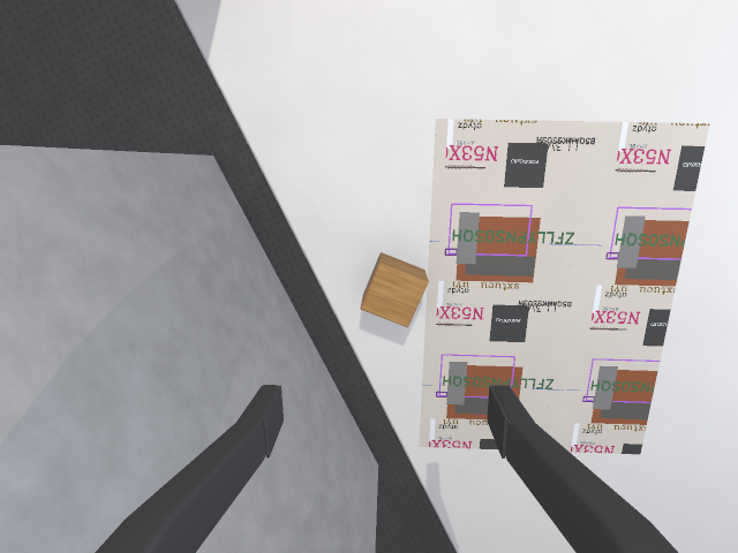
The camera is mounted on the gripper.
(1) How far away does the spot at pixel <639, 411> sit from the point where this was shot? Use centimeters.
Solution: 38.3 centimetres
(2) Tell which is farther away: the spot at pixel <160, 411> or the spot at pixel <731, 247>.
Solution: the spot at pixel <160, 411>
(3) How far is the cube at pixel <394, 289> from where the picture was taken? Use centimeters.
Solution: 32.3 centimetres
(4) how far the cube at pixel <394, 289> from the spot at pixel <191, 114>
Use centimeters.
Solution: 106.0 centimetres
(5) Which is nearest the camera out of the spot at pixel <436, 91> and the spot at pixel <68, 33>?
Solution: the spot at pixel <436, 91>
